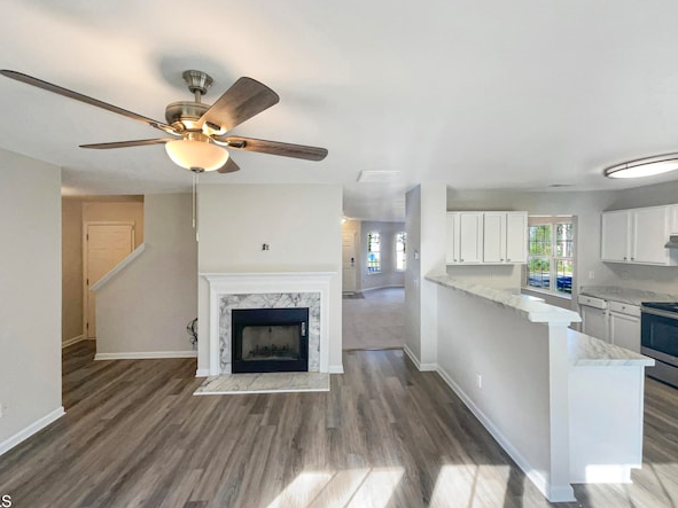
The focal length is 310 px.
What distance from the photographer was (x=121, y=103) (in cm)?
170

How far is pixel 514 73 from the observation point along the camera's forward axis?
1453mm

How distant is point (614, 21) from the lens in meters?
1.12

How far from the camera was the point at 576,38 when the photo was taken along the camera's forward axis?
3.96ft

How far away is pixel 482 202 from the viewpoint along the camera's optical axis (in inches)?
183

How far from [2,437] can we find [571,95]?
461 cm

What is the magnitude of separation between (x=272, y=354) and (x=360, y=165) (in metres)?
2.64

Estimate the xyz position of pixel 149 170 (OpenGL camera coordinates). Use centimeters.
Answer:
(-198, 88, -319)

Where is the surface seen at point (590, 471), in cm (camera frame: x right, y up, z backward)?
(167, -145, -206)

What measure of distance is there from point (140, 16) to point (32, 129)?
1.73 meters

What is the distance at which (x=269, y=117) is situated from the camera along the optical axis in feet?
6.26

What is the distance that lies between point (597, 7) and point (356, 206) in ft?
17.9

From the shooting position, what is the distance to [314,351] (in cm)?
395

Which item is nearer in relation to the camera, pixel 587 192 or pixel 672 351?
pixel 672 351

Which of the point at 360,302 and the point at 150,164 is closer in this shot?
the point at 150,164

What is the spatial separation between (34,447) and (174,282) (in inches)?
91.7

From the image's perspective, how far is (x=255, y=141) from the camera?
5.43ft

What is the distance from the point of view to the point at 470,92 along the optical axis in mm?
1627

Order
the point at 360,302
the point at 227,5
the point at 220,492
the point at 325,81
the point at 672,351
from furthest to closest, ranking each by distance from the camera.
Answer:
the point at 360,302, the point at 672,351, the point at 220,492, the point at 325,81, the point at 227,5

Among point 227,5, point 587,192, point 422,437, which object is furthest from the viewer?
point 587,192

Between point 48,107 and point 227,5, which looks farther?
point 48,107

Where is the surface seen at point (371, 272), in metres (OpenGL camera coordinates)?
(1.13, -0.63, -10.81)

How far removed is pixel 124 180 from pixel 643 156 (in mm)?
5345
